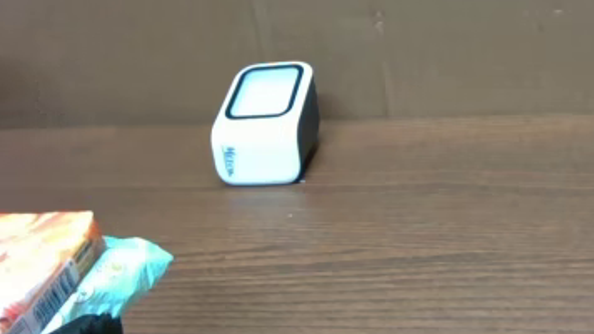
- depth check: the spot at pixel (346, 192) beyond the spot at pixel (339, 136)? Reply YES or NO.
= NO.
- I'd like to know the distance between the spot at pixel (346, 192) and the spot at pixel (339, 136). Measure in mm.
= 132
- What's the z-distance of the spot at pixel (534, 206) from the camera, in mm?
= 426
- Is the spot at pixel (184, 17) less than 280 mm out from the lens? Reply YES or NO.
= NO.
